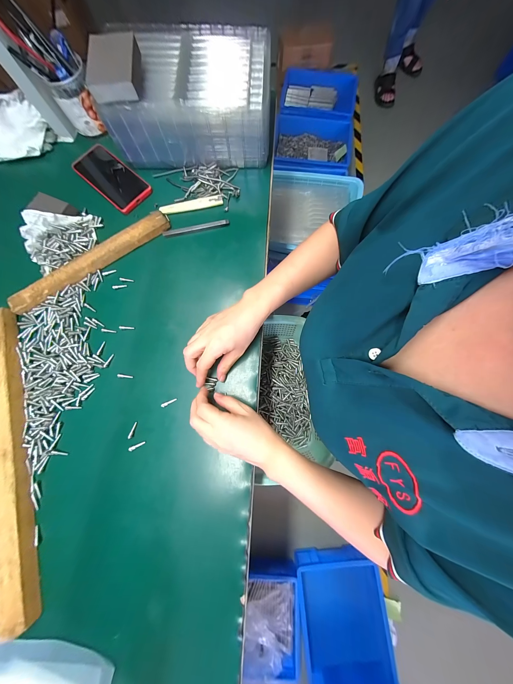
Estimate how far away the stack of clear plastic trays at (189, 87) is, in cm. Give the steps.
Edge pixels: (87, 86), (270, 86)
Physical size ≈ 34.2 cm
Apparent size = 270 - 87 = 183 px
Focal length ≈ 220 px
Distance from the camera = focal length * physical size / apparent size = 220 * 34.2 / 183 = 41.1 cm
